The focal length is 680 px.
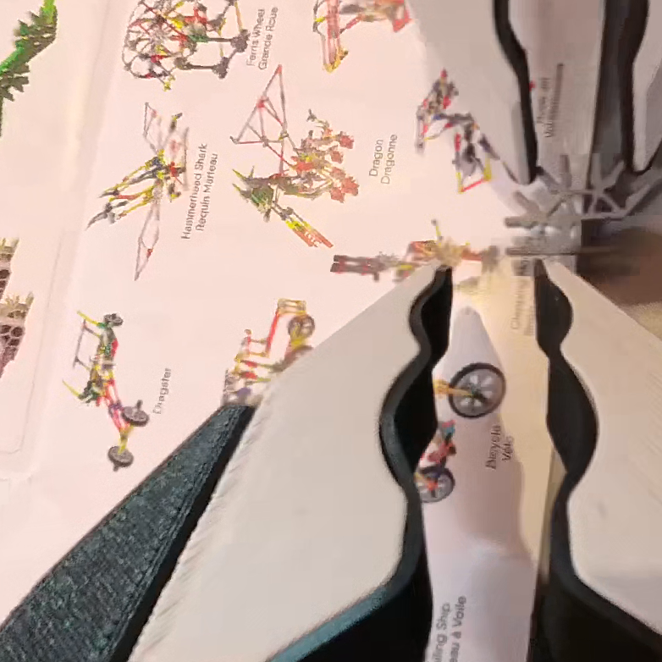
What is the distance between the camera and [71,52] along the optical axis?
0.23 metres

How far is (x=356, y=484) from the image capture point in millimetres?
83

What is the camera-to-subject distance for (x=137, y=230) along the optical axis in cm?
21.0

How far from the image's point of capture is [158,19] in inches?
8.66

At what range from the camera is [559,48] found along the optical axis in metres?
0.18

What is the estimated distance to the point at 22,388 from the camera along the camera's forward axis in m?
0.22

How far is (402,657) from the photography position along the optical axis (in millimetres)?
73

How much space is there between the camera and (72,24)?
230 millimetres
